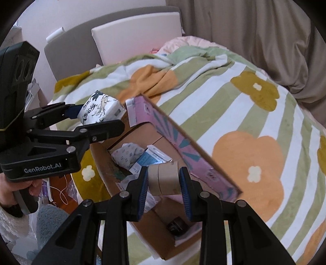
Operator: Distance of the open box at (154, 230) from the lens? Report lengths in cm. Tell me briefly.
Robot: 17.8cm, roughly.
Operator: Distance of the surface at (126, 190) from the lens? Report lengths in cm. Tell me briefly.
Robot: 8.4cm, roughly.
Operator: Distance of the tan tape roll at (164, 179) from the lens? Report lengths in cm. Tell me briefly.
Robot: 10.5cm, roughly.
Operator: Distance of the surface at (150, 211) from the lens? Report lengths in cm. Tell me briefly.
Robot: 23.1cm, roughly.
